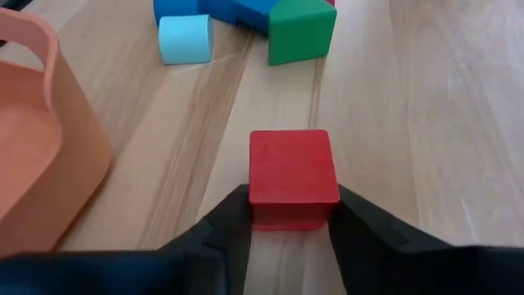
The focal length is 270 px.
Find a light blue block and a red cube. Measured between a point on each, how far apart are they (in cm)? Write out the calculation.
Light blue block: pixel (184, 31), depth ≈ 15.6 cm
Red cube: pixel (293, 185), depth ≈ 8.9 cm
Offset across the image ≈ 9.9 cm
Depth offset = 15.6 − 8.9 = 6.7 cm
Straight-line distance = √(offset across the image² + depth offset²) = √(9.9² + 6.7²) = 12.0 cm
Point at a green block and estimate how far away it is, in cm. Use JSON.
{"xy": [303, 19], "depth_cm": 14.4}
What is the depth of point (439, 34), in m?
0.182
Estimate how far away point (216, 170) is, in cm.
12.4
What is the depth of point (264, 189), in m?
0.088
